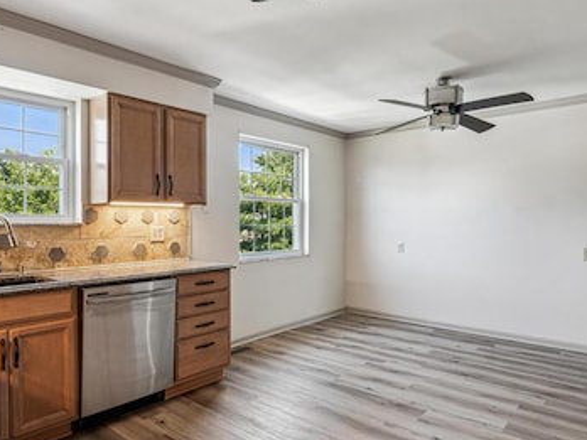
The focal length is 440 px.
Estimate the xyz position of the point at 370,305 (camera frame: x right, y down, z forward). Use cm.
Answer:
(101, 113, 576)

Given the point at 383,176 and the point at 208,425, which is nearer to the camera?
the point at 208,425

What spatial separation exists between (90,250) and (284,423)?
1877mm

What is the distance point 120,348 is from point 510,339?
3826mm

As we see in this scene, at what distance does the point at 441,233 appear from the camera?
512cm

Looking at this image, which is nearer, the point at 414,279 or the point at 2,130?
the point at 2,130

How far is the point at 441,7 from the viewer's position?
2534mm

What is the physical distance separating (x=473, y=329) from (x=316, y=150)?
9.13ft

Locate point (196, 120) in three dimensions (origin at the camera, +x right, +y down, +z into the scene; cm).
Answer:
(-81, -84, 373)

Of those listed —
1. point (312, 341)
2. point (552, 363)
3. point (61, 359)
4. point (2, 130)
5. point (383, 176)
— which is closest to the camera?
point (61, 359)

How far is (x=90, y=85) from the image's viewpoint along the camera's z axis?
3074 millimetres

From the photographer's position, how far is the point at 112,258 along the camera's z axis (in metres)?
3.45

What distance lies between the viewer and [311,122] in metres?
5.36

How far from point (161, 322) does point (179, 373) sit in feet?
1.42

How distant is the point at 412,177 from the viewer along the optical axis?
538cm

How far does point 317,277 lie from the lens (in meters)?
5.55

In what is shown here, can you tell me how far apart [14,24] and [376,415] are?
3345mm

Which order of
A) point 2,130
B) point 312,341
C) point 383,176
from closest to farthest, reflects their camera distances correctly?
point 2,130 < point 312,341 < point 383,176

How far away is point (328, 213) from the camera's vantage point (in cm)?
574

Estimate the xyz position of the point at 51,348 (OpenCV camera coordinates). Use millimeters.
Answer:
(-1380, 733, 2543)

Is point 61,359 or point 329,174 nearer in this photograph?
point 61,359

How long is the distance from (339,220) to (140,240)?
297 centimetres

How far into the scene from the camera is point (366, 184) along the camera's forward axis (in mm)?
5806
